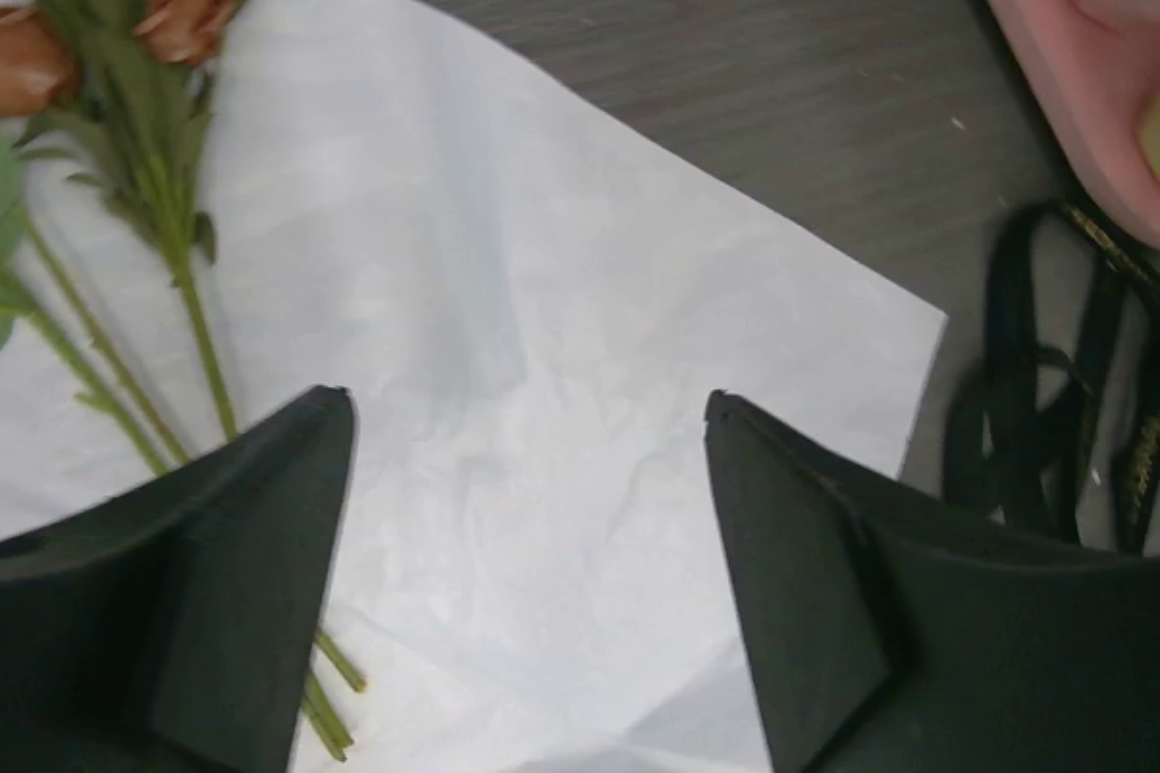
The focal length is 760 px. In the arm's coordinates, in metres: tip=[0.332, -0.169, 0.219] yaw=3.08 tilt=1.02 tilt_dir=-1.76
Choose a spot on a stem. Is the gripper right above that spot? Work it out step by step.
Stem: pixel (105, 347)
Spot straight below the gripper: (441, 410)
Offset right in the picture ≈ -0.139 m
Offset up in the picture ≈ 0.026 m
Picture right, in the arm's axes = (cos(yaw), sin(yaw)) = (cos(3.08), sin(3.08)) = (-0.998, 0.062)
Picture up, in the arm's axes = (-sin(yaw), cos(yaw)) = (-0.062, -0.998)
Move = offset right * picture right + offset up * picture up = -0.139 * (-0.998, 0.062) + 0.026 * (-0.062, -0.998) = (0.137, -0.035) m
New position = tip + move = (0.332, -0.169) + (0.137, -0.035) = (0.469, -0.204) m
Length of the move = sqrt(0.137^2 + (-0.035)^2) = 0.141 m
Lined up (within 0.02 m)? 0.141 >= 0.02, so no
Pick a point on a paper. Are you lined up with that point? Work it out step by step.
Paper: pixel (528, 290)
Spot straight below the gripper: (441, 410)
Offset right in the picture ≈ 0.040 m
Offset up in the picture ≈ 0.056 m
Picture right, in the arm's axes = (cos(yaw), sin(yaw)) = (cos(3.08), sin(3.08)) = (-0.998, 0.062)
Picture up, in the arm's axes = (-sin(yaw), cos(yaw)) = (-0.062, -0.998)
Move = offset right * picture right + offset up * picture up = 0.040 * (-0.998, 0.062) + 0.056 * (-0.062, -0.998) = (-0.043, -0.053) m
New position = tip + move = (0.332, -0.169) + (-0.043, -0.053) = (0.289, -0.222) m
Length of the move = sqrt((-0.043)^2 + (-0.053)^2) = 0.068 m
Lined up (within 0.02 m)? 0.068 >= 0.02, so no
